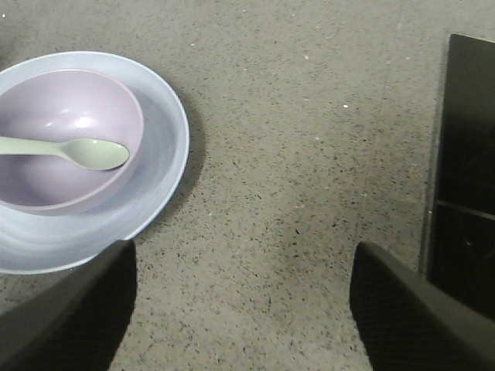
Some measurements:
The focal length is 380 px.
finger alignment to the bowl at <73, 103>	Left 15.8 cm / up 0.2 cm.
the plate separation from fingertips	25.2 cm.
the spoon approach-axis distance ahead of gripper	21.5 cm.
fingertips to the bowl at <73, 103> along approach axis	25.1 cm.
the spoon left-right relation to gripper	Left.
